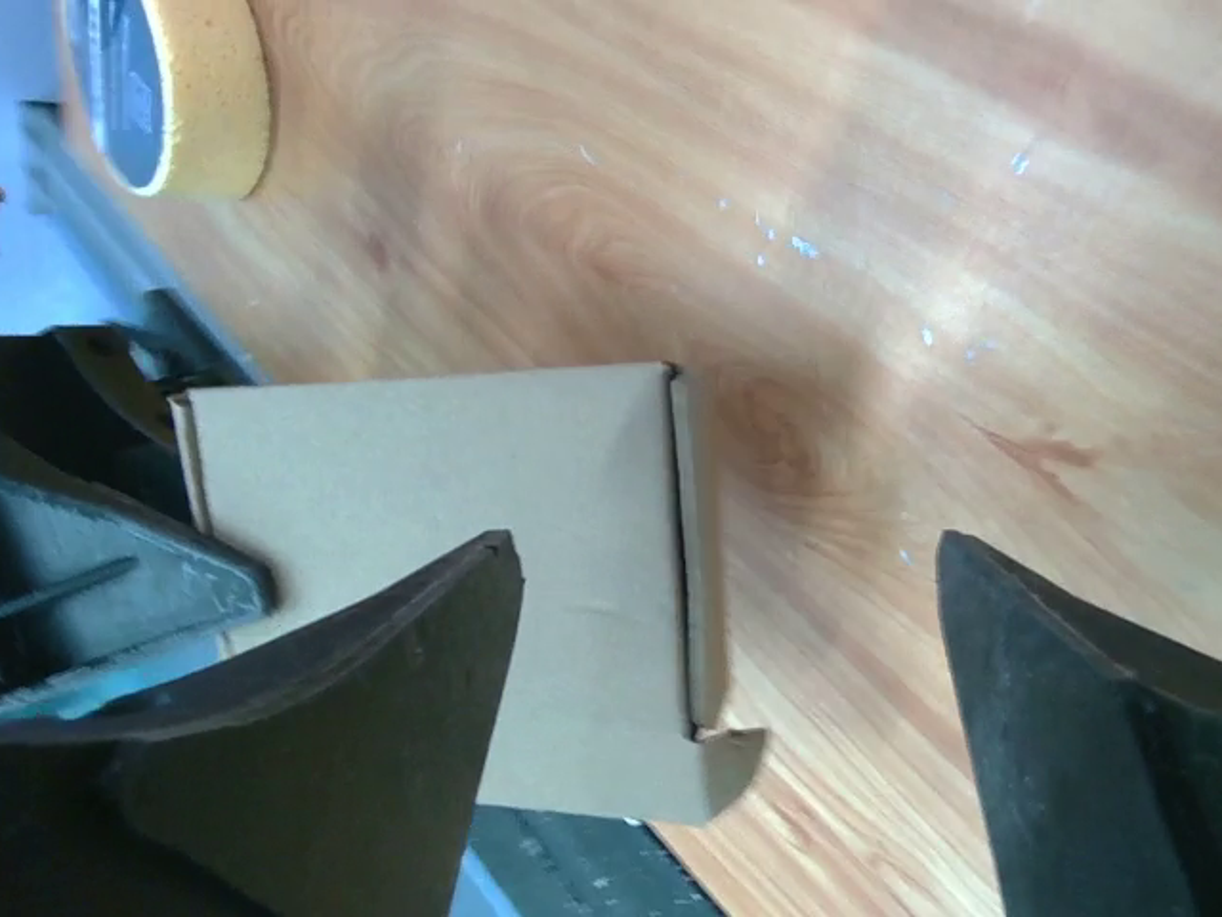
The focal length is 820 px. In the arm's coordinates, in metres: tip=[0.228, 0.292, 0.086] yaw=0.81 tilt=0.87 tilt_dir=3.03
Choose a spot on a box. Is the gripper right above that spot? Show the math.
Box: at (354, 476)
Spot straight below the gripper: (868, 478)
Gap right in the picture ≈ -0.095 m
Gap up in the picture ≈ 0.003 m
Picture right, in the arm's axes = (cos(yaw), sin(yaw)) = (cos(0.81), sin(0.81)) = (0.689, 0.724)
Picture up, in the arm's axes = (-sin(yaw), cos(yaw)) = (-0.724, 0.689)
Move = gap right * picture right + gap up * picture up = -0.095 * (0.689, 0.724) + 0.003 * (-0.724, 0.689) = (-0.068, -0.067) m
Goal = tip + move = (0.228, 0.292) + (-0.068, -0.067) = (0.160, 0.225) m
Distance to move = sqrt((-0.068)^2 + (-0.067)^2) = 0.095 m
Lined up (within 0.02 m)? 0.095 >= 0.02, so no
